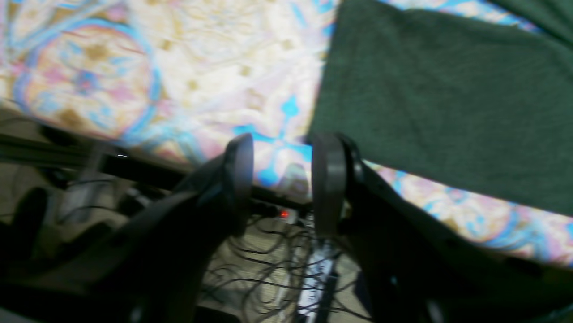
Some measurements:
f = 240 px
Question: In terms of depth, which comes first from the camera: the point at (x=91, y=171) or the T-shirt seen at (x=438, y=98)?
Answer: the T-shirt seen at (x=438, y=98)

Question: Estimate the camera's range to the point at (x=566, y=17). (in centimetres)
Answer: 17.7 cm

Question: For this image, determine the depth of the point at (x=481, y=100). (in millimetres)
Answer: 167 mm

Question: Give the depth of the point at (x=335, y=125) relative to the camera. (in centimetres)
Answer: 15.9 cm

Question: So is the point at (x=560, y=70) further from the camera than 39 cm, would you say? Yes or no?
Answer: no

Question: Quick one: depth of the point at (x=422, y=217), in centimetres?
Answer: 6.7 cm

